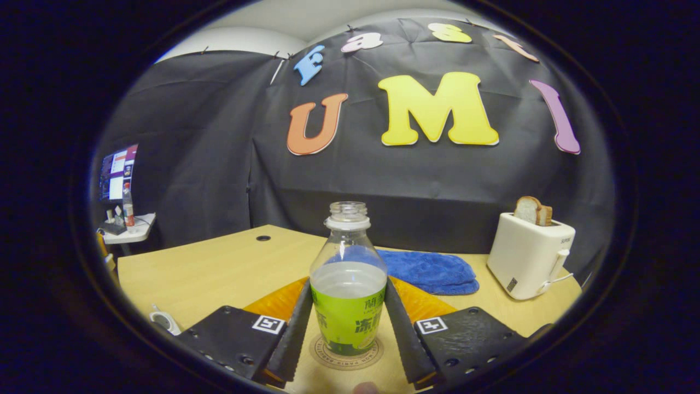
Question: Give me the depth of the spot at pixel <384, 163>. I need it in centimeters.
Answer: ~56.4 cm

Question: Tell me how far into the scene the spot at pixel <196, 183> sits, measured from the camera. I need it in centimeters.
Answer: ~79.0 cm

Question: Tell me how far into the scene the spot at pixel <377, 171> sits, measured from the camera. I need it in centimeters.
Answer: ~58.0 cm

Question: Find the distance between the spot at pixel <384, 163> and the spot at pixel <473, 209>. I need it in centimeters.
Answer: ~32.9 cm

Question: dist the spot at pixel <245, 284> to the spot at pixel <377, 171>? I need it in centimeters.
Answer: ~52.7 cm

